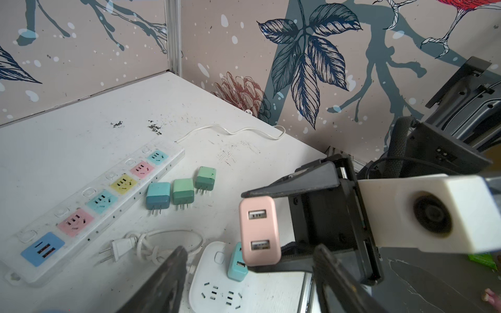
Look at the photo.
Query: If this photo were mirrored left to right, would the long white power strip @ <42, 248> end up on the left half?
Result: no
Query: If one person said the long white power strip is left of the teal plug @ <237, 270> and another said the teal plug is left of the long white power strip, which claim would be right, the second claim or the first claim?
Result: the first claim
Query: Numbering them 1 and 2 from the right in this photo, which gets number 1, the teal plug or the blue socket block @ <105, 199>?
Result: the teal plug
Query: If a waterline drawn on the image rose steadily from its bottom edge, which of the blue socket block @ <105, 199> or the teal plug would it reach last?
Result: the blue socket block
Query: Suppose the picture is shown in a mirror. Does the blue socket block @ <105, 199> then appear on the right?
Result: yes
